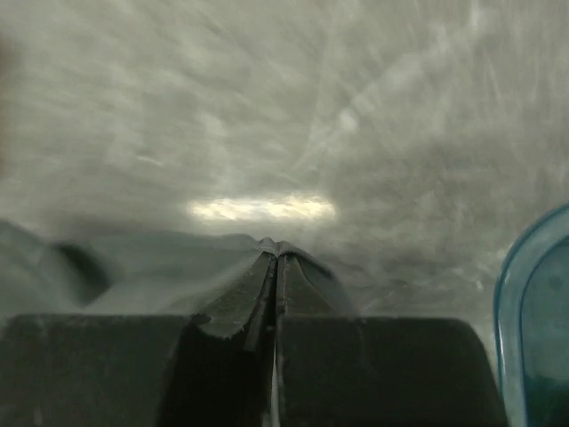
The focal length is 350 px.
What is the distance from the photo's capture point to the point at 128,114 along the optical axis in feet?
1.490

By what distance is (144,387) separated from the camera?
3.0 cm

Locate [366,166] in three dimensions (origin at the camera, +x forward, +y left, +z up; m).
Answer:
(0.345, -0.074, 0.044)

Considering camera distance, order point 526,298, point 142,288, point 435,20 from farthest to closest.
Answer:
point 142,288
point 435,20
point 526,298

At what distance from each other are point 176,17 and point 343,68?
23.9cm

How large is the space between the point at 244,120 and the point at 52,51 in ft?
1.155

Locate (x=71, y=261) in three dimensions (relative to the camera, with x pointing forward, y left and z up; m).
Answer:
(0.459, 0.292, -0.065)

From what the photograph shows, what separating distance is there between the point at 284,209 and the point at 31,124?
0.426m

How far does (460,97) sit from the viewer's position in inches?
12.69

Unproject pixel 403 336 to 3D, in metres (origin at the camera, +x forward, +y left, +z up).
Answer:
(0.032, -0.010, -0.012)

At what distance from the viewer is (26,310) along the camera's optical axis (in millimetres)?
456

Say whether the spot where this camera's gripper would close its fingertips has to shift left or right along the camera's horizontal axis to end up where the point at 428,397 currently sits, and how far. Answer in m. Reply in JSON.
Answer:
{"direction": "right", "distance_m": 0.017}

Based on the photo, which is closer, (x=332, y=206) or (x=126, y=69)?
(x=332, y=206)

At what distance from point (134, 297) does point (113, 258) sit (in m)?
0.062

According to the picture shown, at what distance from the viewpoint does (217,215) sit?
0.395 metres

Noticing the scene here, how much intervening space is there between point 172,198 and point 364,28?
11.20 inches

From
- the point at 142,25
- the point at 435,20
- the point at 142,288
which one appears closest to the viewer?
the point at 435,20

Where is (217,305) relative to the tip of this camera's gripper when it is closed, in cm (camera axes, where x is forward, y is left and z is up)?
(-6.5, 1.3, -0.4)

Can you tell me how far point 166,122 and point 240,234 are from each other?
175 mm

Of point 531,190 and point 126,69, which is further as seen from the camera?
point 126,69

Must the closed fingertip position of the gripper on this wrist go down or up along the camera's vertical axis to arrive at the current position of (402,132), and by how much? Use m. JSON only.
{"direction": "up", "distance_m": 0.095}

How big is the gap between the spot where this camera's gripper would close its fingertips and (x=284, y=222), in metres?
0.218

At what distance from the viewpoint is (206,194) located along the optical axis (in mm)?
402

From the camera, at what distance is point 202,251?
40.0 cm

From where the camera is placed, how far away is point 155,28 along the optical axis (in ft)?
1.485

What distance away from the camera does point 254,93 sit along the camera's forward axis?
15.53 inches

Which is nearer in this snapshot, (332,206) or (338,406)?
(338,406)
